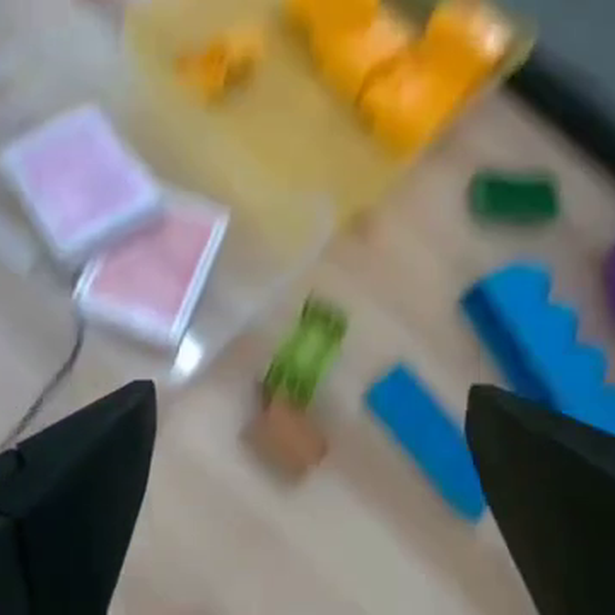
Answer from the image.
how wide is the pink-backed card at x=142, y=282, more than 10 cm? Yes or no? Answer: no
